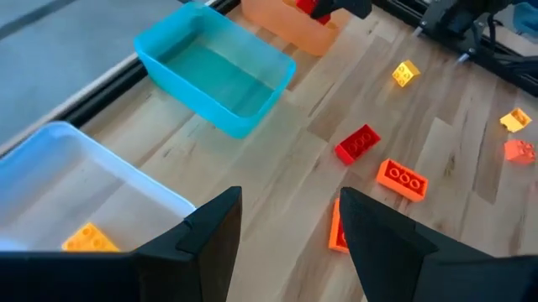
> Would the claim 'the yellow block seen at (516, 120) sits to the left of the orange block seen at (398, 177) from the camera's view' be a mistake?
Yes
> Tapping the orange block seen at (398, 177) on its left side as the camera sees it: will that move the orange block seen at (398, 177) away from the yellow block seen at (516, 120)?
No
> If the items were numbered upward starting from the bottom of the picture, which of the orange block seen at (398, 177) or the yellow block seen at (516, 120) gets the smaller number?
The orange block
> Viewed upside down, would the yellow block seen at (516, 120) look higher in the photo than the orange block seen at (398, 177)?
No
